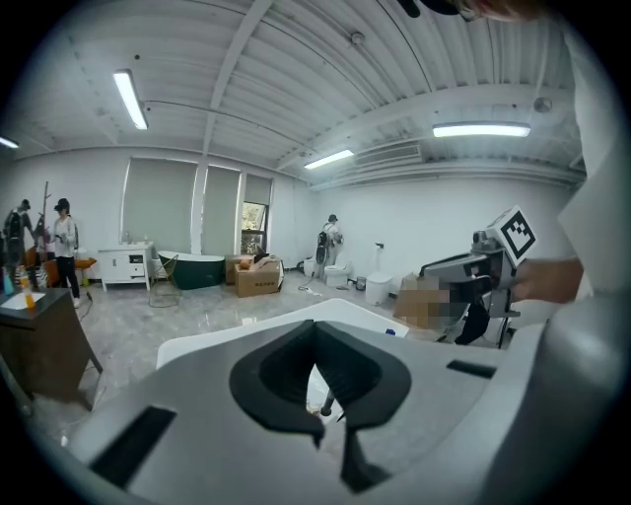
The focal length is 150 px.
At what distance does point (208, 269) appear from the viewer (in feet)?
8.375

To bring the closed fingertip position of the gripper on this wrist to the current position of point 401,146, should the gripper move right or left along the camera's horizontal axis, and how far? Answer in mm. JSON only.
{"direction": "right", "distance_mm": 1474}

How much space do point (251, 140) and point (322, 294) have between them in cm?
354.8

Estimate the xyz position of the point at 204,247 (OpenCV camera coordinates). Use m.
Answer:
(-2.643, -0.037, 3.095)

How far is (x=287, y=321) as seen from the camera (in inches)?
43.19

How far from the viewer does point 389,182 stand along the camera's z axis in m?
3.050

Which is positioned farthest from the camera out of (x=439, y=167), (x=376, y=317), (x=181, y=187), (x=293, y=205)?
(x=293, y=205)

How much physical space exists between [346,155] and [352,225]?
1.868 metres

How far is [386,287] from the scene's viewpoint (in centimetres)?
273.3

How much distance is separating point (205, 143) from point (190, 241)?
2.105m

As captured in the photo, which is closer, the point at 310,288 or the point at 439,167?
the point at 439,167

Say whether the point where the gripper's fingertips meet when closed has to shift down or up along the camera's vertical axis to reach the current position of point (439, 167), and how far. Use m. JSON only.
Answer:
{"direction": "up", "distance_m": 1.456}

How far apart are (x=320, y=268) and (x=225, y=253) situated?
2.529 metres

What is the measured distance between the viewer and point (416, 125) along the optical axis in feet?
5.134

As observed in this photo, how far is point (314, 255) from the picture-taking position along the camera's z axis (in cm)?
498.8

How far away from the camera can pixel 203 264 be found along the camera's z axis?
2.455 meters

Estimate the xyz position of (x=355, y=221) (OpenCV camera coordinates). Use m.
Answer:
(1.070, -0.718, 3.795)

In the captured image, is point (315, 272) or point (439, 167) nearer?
point (439, 167)

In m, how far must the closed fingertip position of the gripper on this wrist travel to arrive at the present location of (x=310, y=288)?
3.280

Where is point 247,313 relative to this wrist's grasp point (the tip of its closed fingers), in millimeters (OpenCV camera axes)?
(-1010, 918, 1911)

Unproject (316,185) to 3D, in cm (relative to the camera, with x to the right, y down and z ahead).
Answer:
(6.8, -189.8, 428.5)

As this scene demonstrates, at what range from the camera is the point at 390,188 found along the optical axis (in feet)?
9.998

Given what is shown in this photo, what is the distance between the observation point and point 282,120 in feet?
6.436

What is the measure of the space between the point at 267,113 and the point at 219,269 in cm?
297.9

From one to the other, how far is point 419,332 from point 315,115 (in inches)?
141.98

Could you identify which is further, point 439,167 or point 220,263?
point 220,263

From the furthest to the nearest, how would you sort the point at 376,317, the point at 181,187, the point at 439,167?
the point at 181,187
the point at 439,167
the point at 376,317
